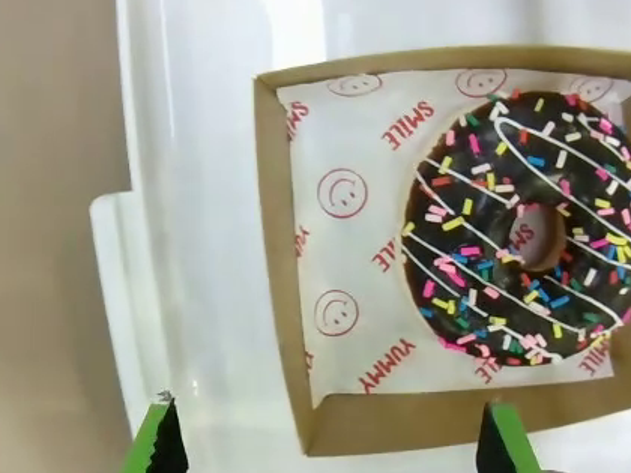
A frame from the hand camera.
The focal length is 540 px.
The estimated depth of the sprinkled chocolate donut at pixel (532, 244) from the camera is 18 cm.
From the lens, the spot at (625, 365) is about 19 cm away.
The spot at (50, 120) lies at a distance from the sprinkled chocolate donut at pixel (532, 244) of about 19 cm.
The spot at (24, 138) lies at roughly 20 cm from the camera.
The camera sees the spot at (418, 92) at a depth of 19 cm.
